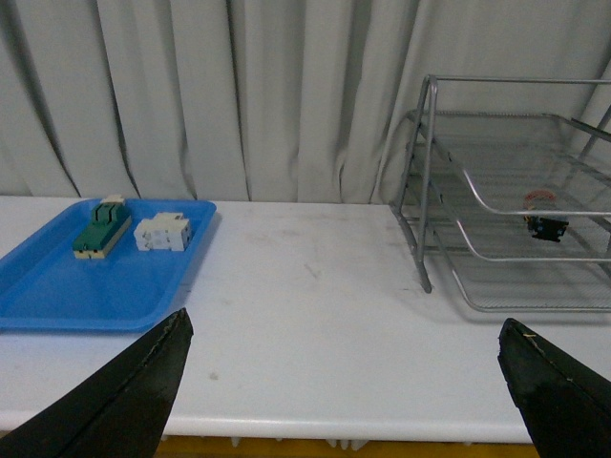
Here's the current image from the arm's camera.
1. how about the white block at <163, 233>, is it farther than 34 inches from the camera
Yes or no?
No
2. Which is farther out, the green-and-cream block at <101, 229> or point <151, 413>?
That would be the green-and-cream block at <101, 229>.
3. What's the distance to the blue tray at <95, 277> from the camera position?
I'd say 54.6 centimetres.
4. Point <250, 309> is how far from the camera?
Somewhere near 49.4 centimetres.
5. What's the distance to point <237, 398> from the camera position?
Around 37.7 centimetres.
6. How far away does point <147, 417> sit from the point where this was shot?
About 8.0 centimetres.
